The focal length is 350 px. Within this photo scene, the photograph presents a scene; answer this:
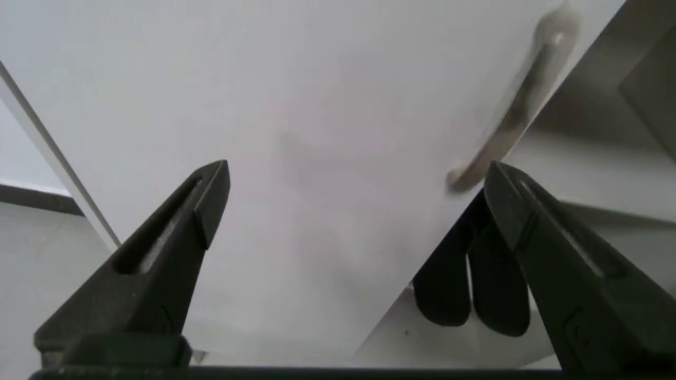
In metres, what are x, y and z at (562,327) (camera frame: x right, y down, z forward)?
(0.056, 0.035, 0.085)

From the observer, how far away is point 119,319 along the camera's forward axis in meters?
0.07

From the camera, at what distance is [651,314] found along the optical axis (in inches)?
2.66

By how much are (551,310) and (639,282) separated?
21 mm

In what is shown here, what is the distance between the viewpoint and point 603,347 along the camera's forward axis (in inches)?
2.82

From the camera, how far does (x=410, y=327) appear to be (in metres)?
0.60

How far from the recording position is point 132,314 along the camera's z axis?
0.07 meters

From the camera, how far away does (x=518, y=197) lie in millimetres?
105

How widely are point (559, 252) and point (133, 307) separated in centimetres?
9.8

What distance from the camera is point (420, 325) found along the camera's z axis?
609mm

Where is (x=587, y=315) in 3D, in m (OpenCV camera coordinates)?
(0.056, 0.028, 0.076)

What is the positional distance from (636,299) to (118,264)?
0.11m

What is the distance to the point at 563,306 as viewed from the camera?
85 millimetres
